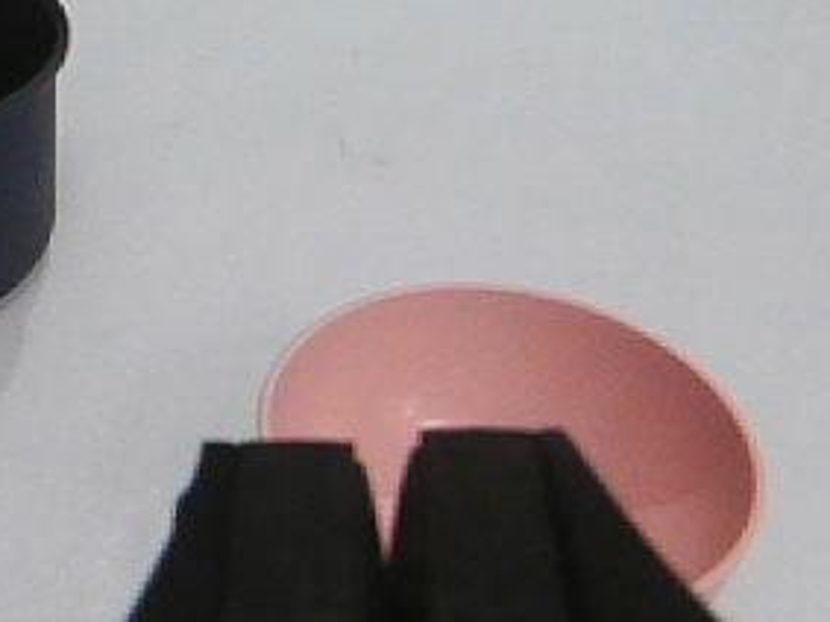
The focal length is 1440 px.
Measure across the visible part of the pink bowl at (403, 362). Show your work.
True size ≈ 13.5 cm
Opposite edges: (272, 377), (759, 468)
Size in the image = √((759 − 272)² + (468 − 377)²) = 495 px
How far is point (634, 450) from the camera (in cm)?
43.9
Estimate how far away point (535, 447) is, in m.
0.109
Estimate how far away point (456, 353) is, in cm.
44.8
